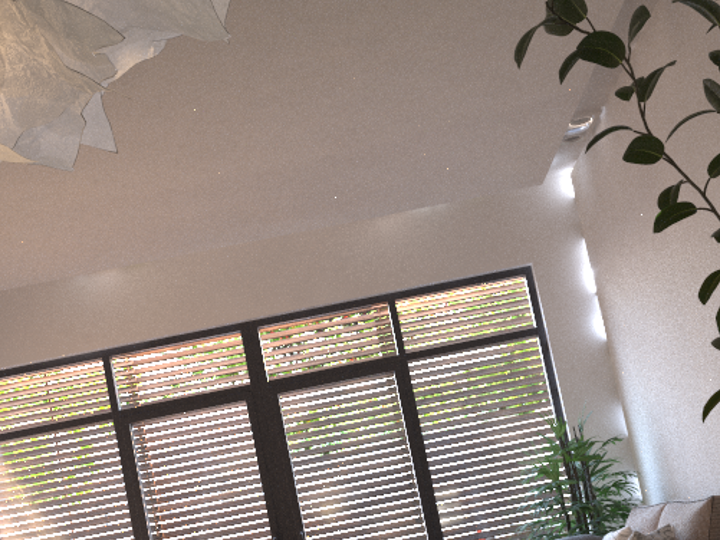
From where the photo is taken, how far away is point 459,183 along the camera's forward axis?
30.3 feet

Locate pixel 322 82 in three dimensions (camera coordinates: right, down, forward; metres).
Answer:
(-0.19, -0.97, 6.79)

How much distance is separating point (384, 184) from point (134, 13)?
7.21m

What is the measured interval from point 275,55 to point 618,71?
2586 millimetres

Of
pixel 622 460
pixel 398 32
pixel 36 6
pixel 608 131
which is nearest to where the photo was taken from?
pixel 36 6

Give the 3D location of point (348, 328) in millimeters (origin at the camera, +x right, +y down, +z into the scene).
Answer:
(-91, 464, 10083)

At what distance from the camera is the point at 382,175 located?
8687 mm

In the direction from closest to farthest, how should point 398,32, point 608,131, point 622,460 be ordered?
1. point 608,131
2. point 398,32
3. point 622,460

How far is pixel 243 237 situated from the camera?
9.54m

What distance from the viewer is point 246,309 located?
996cm

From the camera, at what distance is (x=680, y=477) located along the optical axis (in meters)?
8.27

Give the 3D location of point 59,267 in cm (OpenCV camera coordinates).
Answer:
(-218, -1, 935)

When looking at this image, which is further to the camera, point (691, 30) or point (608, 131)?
point (691, 30)

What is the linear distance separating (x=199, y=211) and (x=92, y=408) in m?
2.23

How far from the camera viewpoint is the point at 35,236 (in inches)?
333

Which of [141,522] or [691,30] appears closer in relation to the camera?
[691,30]

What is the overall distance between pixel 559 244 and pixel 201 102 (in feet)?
13.5

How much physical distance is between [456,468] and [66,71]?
847 centimetres

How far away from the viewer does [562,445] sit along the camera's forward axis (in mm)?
9001

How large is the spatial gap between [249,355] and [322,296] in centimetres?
74

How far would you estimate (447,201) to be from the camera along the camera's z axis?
970 cm

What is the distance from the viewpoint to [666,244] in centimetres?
763

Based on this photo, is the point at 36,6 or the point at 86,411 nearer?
the point at 36,6
